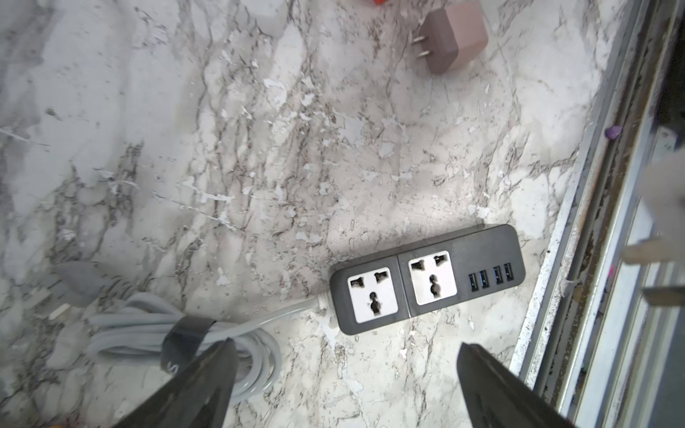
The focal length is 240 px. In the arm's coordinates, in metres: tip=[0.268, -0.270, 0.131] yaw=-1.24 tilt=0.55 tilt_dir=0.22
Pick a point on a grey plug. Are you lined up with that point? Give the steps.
Grey plug: pixel (79, 282)
Spot straight below the gripper: (338, 297)
Error right in the image ≈ -0.209 m
Error up in the image ≈ 0.010 m
Image right, in the arm's axes = (cos(yaw), sin(yaw)) = (cos(-1.24), sin(-1.24)) = (0.325, -0.946)
Image up, in the arm's axes = (-sin(yaw), cos(yaw)) = (0.946, 0.325)
Move = error right × image right + error up × image up = -0.209 × (0.325, -0.946) + 0.010 × (0.946, 0.325) = (-0.058, 0.201) m
Target = tip + move = (0.268, -0.270) + (-0.058, 0.201) = (0.210, -0.069) m
Length of the move = √((-0.058)² + 0.201²) = 0.209 m
Lined up (within 0.02 m)? 0.209 ≥ 0.02, so no
